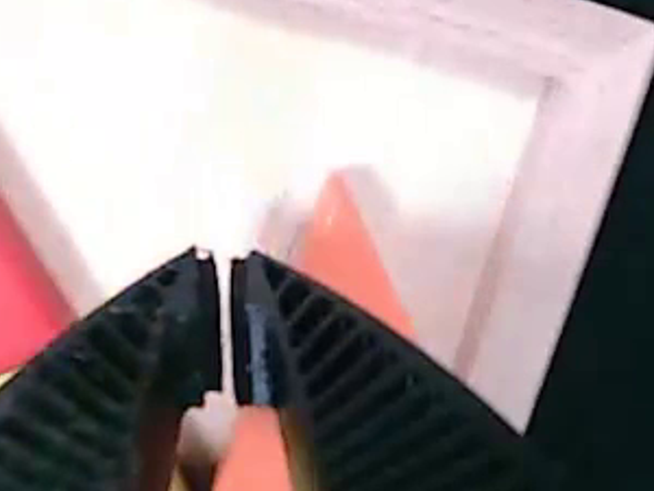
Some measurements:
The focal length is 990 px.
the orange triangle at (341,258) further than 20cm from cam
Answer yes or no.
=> no
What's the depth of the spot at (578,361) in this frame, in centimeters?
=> 14.9cm
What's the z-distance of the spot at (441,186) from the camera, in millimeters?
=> 140mm
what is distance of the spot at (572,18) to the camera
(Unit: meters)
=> 0.131m
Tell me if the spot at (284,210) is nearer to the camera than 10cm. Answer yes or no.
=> no
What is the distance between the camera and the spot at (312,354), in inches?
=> 4.4in
